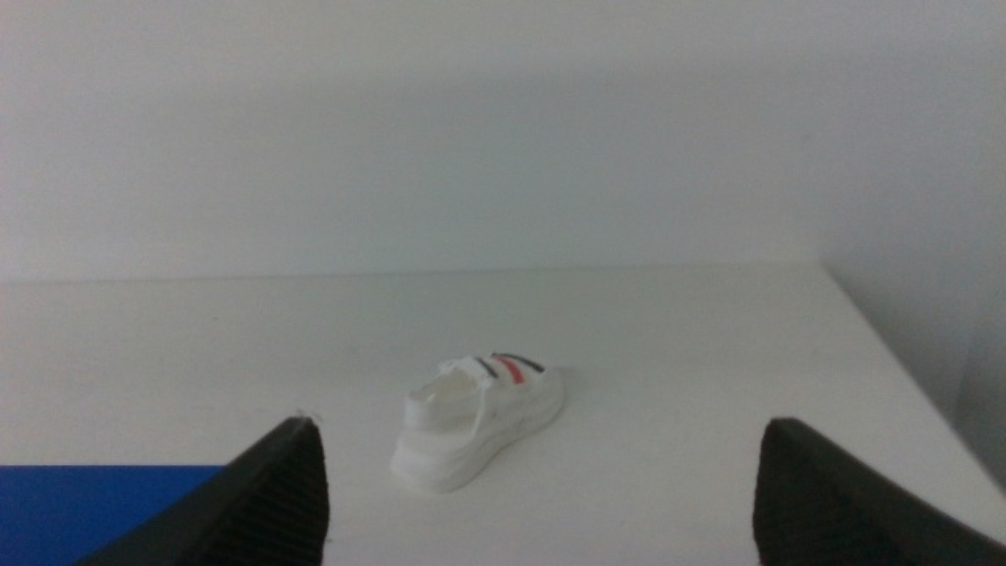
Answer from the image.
Question: What's the camera's distance to the shoe?
Answer: 424 mm

Question: distance the shoe near (475, 415) and the mat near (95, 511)
Answer: 211 mm

Question: Does the shoe fit in 32 mm of space side to side? Return a boolean.
Answer: false

Question: Can you estimate how long the shoe is?
Answer: 113 mm

